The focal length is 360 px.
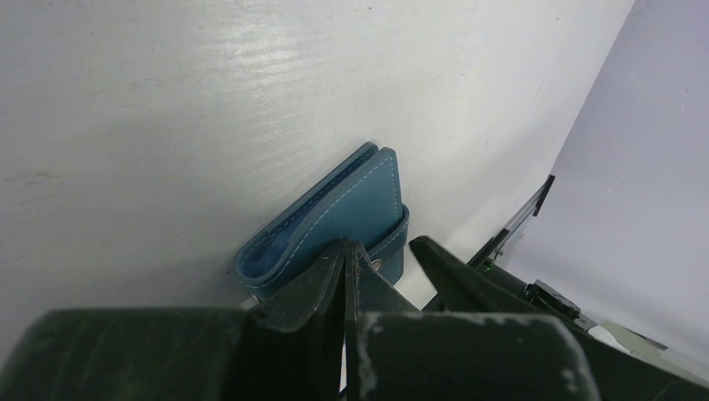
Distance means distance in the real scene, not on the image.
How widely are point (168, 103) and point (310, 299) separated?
54mm

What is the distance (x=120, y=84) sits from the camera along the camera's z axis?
2.79 inches

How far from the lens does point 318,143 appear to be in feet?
0.411

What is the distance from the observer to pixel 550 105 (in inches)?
15.02

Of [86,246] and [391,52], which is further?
[391,52]

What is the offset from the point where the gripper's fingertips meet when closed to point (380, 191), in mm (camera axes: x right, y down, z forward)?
(14, -22, 2)

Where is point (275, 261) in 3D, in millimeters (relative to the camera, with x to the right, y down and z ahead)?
(-29, 20, 124)

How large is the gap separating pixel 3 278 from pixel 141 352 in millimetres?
65

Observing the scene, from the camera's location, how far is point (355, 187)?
13.8 centimetres

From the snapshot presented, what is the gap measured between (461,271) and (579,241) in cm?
66.0

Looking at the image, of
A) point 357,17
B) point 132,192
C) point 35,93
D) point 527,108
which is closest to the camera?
point 35,93

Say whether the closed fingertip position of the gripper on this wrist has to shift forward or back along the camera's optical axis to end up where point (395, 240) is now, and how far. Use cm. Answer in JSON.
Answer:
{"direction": "forward", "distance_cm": 2.2}

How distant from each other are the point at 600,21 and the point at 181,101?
45.3cm

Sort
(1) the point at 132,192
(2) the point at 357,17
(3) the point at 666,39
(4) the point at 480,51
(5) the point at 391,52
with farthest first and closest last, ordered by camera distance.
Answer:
(3) the point at 666,39
(4) the point at 480,51
(5) the point at 391,52
(2) the point at 357,17
(1) the point at 132,192

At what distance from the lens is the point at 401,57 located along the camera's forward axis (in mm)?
138

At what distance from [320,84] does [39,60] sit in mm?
68

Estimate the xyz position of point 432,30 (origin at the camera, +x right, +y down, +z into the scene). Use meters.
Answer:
(0.030, -0.071, 0.146)

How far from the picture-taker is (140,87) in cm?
7.4

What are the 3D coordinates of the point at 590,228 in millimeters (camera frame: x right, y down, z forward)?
(432, 44, 672)

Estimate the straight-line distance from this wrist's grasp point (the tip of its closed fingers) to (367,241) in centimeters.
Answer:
1.3

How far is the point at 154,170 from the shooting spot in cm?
8.4

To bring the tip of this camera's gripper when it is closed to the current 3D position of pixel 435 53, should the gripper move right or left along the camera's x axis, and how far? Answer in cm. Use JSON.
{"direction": "right", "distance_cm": 3.7}

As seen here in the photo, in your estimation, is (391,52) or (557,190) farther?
(557,190)

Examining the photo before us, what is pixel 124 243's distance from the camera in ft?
0.286

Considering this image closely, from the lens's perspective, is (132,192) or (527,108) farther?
(527,108)

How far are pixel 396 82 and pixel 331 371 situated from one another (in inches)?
4.27

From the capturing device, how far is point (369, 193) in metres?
0.147
